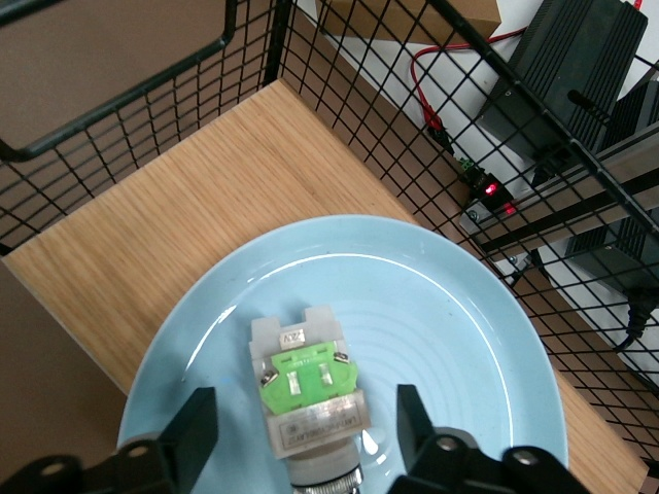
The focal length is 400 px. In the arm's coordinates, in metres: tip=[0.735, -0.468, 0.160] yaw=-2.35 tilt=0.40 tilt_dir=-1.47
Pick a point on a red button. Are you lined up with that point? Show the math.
Red button: at (309, 381)
Going straight down, the gripper lands at: (307, 402)
Error right in the picture ≈ -0.003 m
Error up in the picture ≈ 0.011 m
Picture right, in the arm's axes = (cos(yaw), sin(yaw)) = (cos(-2.35), sin(-2.35)) = (-0.703, -0.711)
Picture up, in the arm's axes = (-sin(yaw), cos(yaw)) = (0.711, -0.703)
Move = error right · picture right + error up · picture up = -0.003 · (-0.703, -0.711) + 0.011 · (0.711, -0.703) = (0.010, -0.006) m
New position = tip + move = (0.735, -0.468) + (0.010, -0.006) = (0.745, -0.474) m
Length of the move = √(0.010² + (-0.006)²) = 0.012 m
Lined up (within 0.02 m)? 0.012 < 0.02, so yes
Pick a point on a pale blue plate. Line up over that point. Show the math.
Pale blue plate: at (443, 329)
Going straight down, the gripper lands at: (307, 402)
Error right in the picture ≈ 0.069 m
Error up in the picture ≈ 0.029 m
Picture right, in the arm's axes = (cos(yaw), sin(yaw)) = (cos(-2.35), sin(-2.35)) = (-0.703, -0.711)
Picture up, in the arm's axes = (-sin(yaw), cos(yaw)) = (0.711, -0.703)
Move = error right · picture right + error up · picture up = 0.069 · (-0.703, -0.711) + 0.029 · (0.711, -0.703) = (-0.028, -0.069) m
New position = tip + move = (0.735, -0.468) + (-0.028, -0.069) = (0.707, -0.537) m
Length of the move = √((-0.028)² + (-0.069)²) = 0.074 m
Lined up to begin with (within 0.02 m)? 0.074 ≥ 0.02, so no
